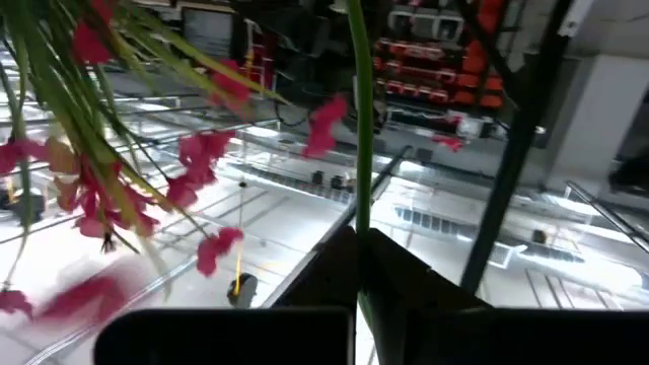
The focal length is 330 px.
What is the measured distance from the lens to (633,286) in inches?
132.36

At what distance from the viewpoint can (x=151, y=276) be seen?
9.712ft

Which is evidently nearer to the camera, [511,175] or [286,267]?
[511,175]

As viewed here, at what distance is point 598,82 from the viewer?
435.4 centimetres

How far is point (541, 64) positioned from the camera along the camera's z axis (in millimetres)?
584

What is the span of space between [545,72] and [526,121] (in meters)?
0.088

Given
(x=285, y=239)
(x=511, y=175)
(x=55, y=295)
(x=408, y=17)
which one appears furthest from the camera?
(x=285, y=239)

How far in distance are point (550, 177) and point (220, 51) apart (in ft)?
16.176

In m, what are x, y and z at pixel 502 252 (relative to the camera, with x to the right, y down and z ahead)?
(2.014, 0.784, 3.730)

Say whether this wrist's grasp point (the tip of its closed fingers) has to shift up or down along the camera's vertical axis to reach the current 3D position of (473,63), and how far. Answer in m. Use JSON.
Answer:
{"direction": "up", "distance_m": 0.853}

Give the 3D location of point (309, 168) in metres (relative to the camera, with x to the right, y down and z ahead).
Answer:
(-0.231, -0.225, 4.892)

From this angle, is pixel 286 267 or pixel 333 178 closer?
pixel 286 267

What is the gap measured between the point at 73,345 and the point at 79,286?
1.965 feet

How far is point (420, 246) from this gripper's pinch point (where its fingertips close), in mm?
3917

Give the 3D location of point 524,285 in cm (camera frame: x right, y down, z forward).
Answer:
(215.0, 109.3, 352.8)

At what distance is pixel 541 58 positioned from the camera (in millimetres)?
582

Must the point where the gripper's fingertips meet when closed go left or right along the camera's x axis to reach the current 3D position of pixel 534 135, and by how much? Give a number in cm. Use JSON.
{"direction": "right", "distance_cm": 38.4}

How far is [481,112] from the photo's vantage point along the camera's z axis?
7.820 feet

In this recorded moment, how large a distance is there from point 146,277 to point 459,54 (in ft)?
10.261

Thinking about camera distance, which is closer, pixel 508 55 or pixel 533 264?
pixel 508 55

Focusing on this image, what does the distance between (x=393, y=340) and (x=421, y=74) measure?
240.3 centimetres

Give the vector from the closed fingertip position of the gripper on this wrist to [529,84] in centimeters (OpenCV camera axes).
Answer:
(36.3, -20.0, 48.9)

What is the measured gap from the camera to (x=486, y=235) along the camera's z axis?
69.1 cm

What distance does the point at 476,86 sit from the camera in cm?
233.1

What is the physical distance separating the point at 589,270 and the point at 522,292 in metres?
0.793

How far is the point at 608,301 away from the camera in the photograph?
3394mm

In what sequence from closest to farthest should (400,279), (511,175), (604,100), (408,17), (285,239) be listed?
(400,279)
(511,175)
(408,17)
(285,239)
(604,100)
